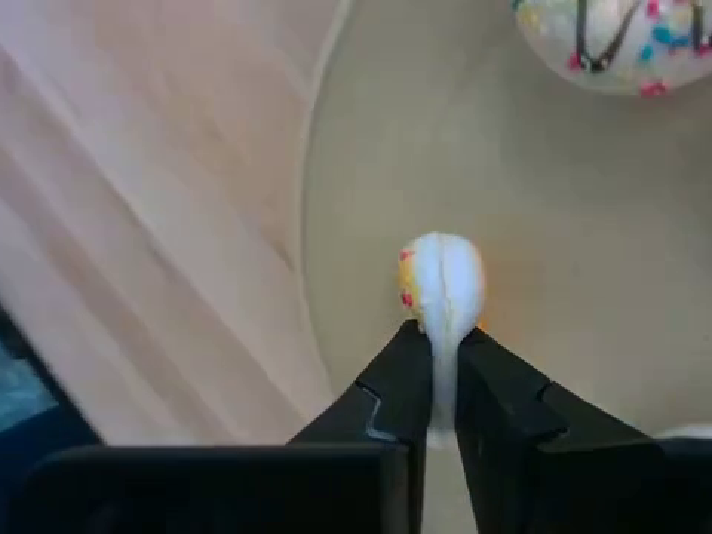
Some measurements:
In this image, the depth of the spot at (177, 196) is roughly 184 millimetres.
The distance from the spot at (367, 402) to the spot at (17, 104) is 239 millimetres.
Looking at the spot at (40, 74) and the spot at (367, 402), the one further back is the spot at (40, 74).
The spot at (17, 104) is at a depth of 228 millimetres.
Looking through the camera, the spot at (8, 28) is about 215 millimetres away.
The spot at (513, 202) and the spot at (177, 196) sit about 126 millimetres from each other.
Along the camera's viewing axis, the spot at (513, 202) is 110 millimetres out.
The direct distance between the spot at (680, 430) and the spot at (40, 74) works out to 258 millimetres.
